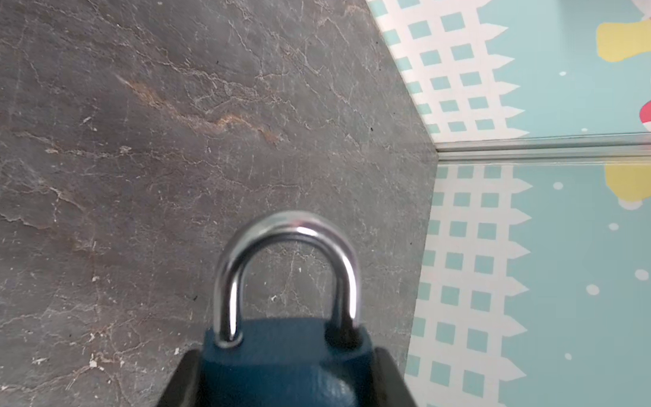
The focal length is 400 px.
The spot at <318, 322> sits 10 cm from the camera.
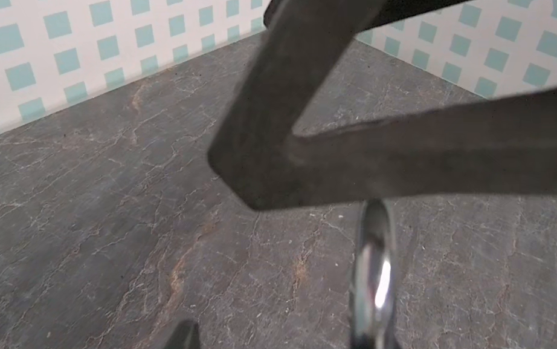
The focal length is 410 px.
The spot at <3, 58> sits 49 cm from the camera.
